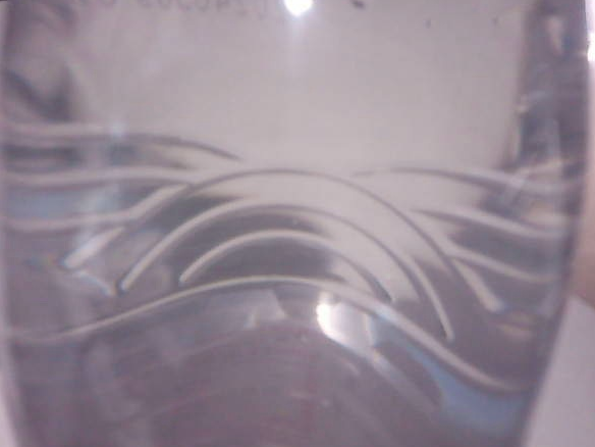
camera depth of the point at (1, 410)	22 cm
the point at (544, 426) depth estimate	31 cm
Euclidean distance the point at (593, 338) to the point at (591, 364)	3 cm
distance camera to the point at (591, 364)	36 cm
